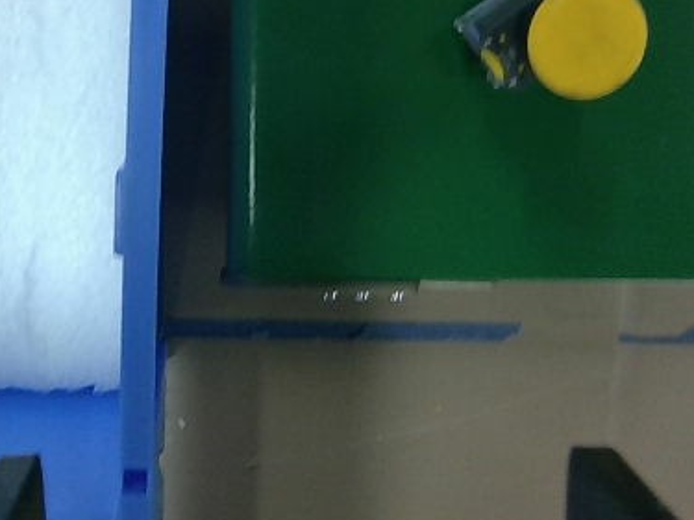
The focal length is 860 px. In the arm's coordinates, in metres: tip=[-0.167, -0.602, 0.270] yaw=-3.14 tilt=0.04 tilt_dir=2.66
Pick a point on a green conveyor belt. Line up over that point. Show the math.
Green conveyor belt: pixel (385, 167)
Spot straight below the gripper: (246, 248)
Gap right in the image ≈ 0.058 m
Gap up in the image ≈ 0.032 m
Image right, in the arm's axes = (cos(yaw), sin(yaw)) = (cos(-3.14), sin(-3.14)) = (-1.000, -0.002)
Image up, in the arm's axes = (-sin(yaw), cos(yaw)) = (0.002, -1.000)
Move = gap right × image right + gap up × image up = 0.058 × (-1.000, -0.002) + 0.032 × (0.002, -1.000) = (-0.058, -0.032) m
New position = tip + move = (-0.167, -0.602) + (-0.058, -0.032) = (-0.225, -0.634) m
Length of the move = √((-0.058)² + (-0.032)²) = 0.066 m
Lined up to begin with (within 0.02 m)? 0.066 ≥ 0.02, so no
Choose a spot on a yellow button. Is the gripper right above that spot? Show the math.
Yellow button: pixel (587, 34)
Spot straight below the gripper: (246, 248)
Gap right in the image ≈ 0.122 m
Gap up in the image ≈ 0.085 m
Image right, in the arm's axes = (cos(yaw), sin(yaw)) = (cos(-3.14), sin(-3.14)) = (-1.000, -0.002)
Image up, in the arm's axes = (-sin(yaw), cos(yaw)) = (0.002, -1.000)
Move = gap right × image right + gap up × image up = 0.122 × (-1.000, -0.002) + 0.085 × (0.002, -1.000) = (-0.122, -0.085) m
New position = tip + move = (-0.167, -0.602) + (-0.122, -0.085) = (-0.289, -0.687) m
Length of the move = √((-0.122)² + (-0.085)²) = 0.149 m
Lined up (within 0.02 m)? 0.149 ≥ 0.02, so no
